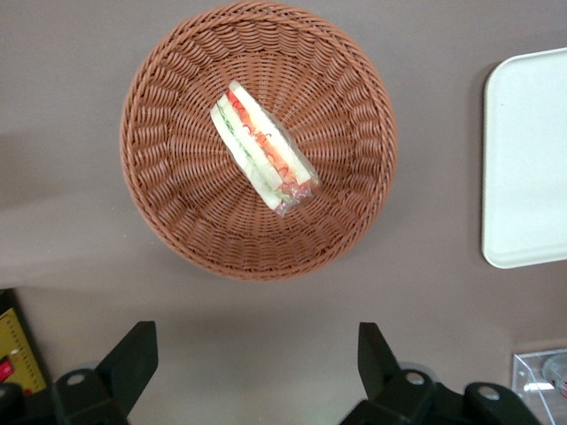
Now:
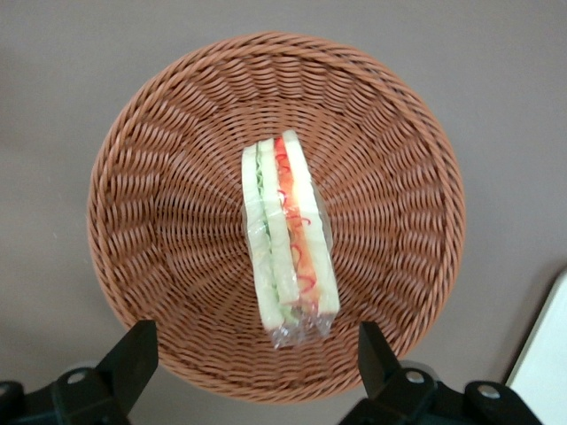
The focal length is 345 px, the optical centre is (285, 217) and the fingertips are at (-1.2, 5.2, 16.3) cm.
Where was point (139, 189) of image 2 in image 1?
[159, 175]
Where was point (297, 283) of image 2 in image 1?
[278, 174]
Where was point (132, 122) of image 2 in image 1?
[130, 132]
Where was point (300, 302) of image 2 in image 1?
[285, 184]
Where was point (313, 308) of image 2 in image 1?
[295, 184]
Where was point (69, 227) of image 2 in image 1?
[130, 224]
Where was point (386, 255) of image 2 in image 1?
[347, 134]
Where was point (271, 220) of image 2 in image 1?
[247, 147]
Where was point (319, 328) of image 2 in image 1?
[305, 194]
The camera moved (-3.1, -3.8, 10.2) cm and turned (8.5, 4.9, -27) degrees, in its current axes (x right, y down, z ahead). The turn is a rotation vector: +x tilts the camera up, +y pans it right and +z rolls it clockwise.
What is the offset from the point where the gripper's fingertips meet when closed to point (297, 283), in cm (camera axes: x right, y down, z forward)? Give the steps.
In image 1: (278, 174)
Lens distortion: small
With the camera's turn undone = (278, 174) rotated by (-8.5, -4.9, 27) degrees = (258, 218)
Parallax in y = 218 - 283 = -65 px
Pixels from centre = 218 - 217 = 1 px
Depth = (focal length * move down - pixels from centre * move ahead) / parallax = (345 * (-3.8) - 1 * 10.2) / (-65) = (-1311 - 10.2) / (-65) = -1321.2 / (-65) = 20.3 cm
Right of the camera = (x - centre x) * depth / focal length = (297 - 285) * 20.3 / 345 = 0.7 cm
Down from the camera = (y - centre y) * depth / focal length = (283 - 217) * 20.3 / 345 = 3.9 cm
From the fingertips = (right, down, depth) - fingertips = (0.7, 3.9, 20.3) - (-1.2, 5.2, 16.3) = (1.9, -1.3, 4.0) cm
Would the fingertips close on that exact spot? no
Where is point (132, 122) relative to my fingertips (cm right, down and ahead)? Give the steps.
In image 1: (130, 132)
Lens distortion: small
With the camera's turn undone = (130, 132) rotated by (-8.5, -4.9, 27) degrees = (146, 114)
Parallax in x = 146 - 132 = 14 px
Pixels from centre = 146 - 285 = -139 px
Depth = (focal length * move right - pixels from centre * move ahead) / parallax = (345 * (-3.1) - (-139) * 10.2) / 14 = (-1069.5 - (-1417.8)) / 14 = 348.3 / 14 = 24.9 cm
Right of the camera = (x - centre x) * depth / focal length = (132 - 285) * 24.9 / 345 = -11.0 cm
Down from the camera = (y - centre y) * depth / focal length = (122 - 217) * 24.9 / 345 = -6.9 cm
From the fingertips = (right, down, depth) - fingertips = (-11.0, -6.9, 24.9) - (-1.2, 5.2, 16.3) = (-9.8, -12.1, 8.6) cm
Would the fingertips close on that exact spot? no
